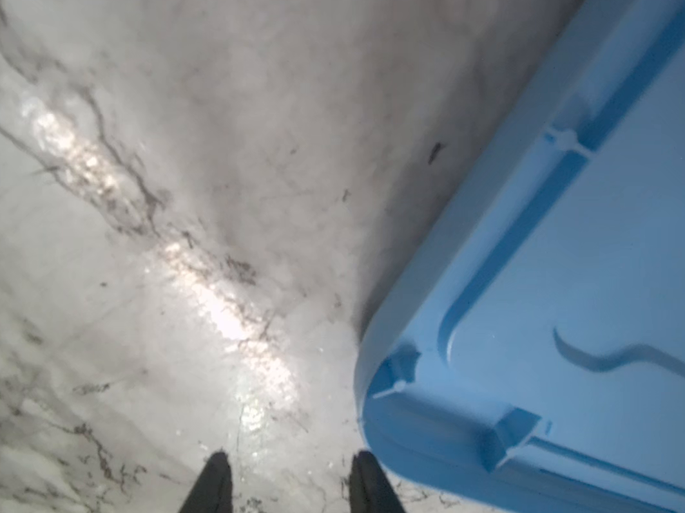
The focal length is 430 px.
Aligning the claw with the blue lid at pixel column 655, row 304 in the end effector's frame takes 9.4 cm right and 2.4 cm up.
The approach-axis offset between the TCP and the blue lid at pixel column 655, row 304 is 2.7 cm.
